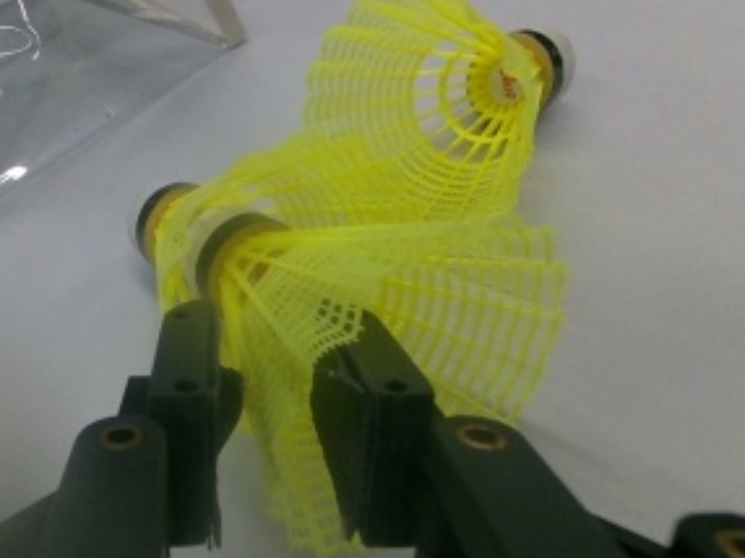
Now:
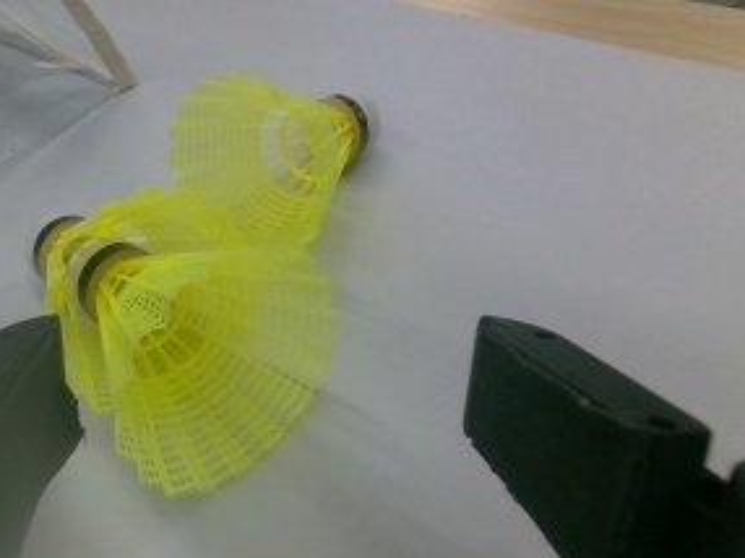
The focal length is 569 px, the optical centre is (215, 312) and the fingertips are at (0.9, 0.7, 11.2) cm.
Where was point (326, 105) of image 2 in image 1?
[514, 40]
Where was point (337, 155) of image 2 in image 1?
[533, 103]
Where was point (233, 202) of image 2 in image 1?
[382, 166]
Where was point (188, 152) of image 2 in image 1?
[328, 104]
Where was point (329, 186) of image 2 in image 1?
[524, 143]
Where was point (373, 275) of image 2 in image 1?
[578, 262]
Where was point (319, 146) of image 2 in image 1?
[491, 97]
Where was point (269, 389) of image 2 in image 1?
[451, 412]
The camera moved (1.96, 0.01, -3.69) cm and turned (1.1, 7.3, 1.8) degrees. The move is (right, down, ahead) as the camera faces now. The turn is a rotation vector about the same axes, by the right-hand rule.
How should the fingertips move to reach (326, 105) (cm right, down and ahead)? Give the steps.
Same point in image 1: (514, 40)
Lens distortion: small
With the camera's turn undone = (514, 40) rotated by (-1.1, -7.3, -1.8) degrees = (417, 60)
Parallax in x = 417 - 326 = 91 px
Pixels from centre = 417 - 215 = 202 px
Depth = (focal length * move right - pixels from centre * move ahead) / parallax = (569 * 1.96 - 202 * (-3.69)) / 91 = (1115.24 - (-745.38)) / 91 = 1860.62 / 91 = 20.4 cm
Right of the camera = (x - centre x) * depth / focal length = (326 - 215) * 20.4 / 569 = 4.0 cm
Down from the camera = (y - centre y) * depth / focal length = (105 - 312) * 20.4 / 569 = -7.4 cm
From the fingertips = (right, down, depth) - fingertips = (4.0, -7.4, 20.4) - (0.9, 0.7, 11.2) = (3.1, -8.1, 9.2) cm
Between the fingers? no
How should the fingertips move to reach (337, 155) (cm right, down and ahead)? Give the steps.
Same point in image 1: (533, 103)
Lens distortion: small
With the camera's turn undone = (533, 103) rotated by (-1.1, -7.3, -1.8) degrees = (436, 119)
Parallax in x = 436 - 337 = 99 px
Pixels from centre = 436 - 215 = 221 px
Depth = (focal length * move right - pixels from centre * move ahead) / parallax = (569 * 1.96 - 221 * (-3.69)) / 99 = (1115.24 - (-815.49)) / 99 = 1930.73 / 99 = 19.5 cm
Right of the camera = (x - centre x) * depth / focal length = (337 - 215) * 19.5 / 569 = 4.2 cm
Down from the camera = (y - centre y) * depth / focal length = (155 - 312) * 19.5 / 569 = -5.4 cm
From the fingertips = (right, down, depth) - fingertips = (4.2, -5.4, 19.5) - (0.9, 0.7, 11.2) = (3.3, -6.1, 8.3) cm
Between the fingers? no
